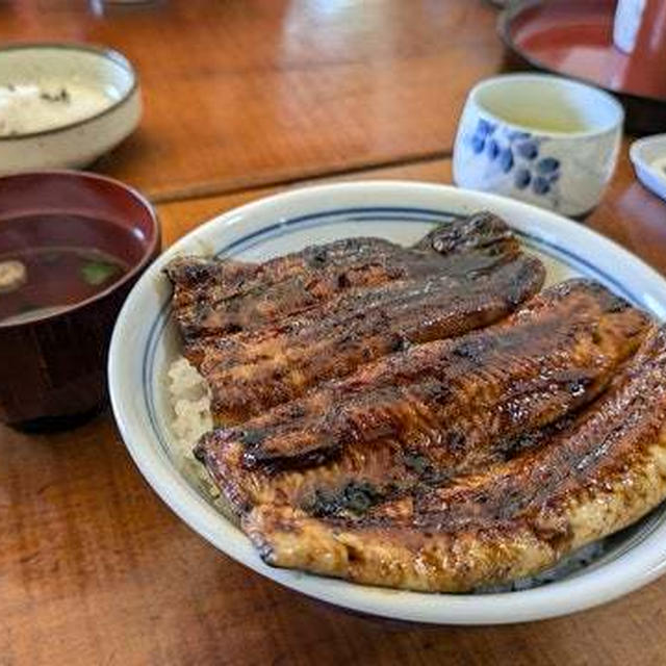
the ceramic teacup at 539,141 → the point at 545,464 length:
18.8 centimetres
d(the grilled eel fillet at 428,408, the point at 388,209):
13.5 centimetres
the grilled eel fillet at 428,408 vs the ceramic teacup nearer camera:
the grilled eel fillet
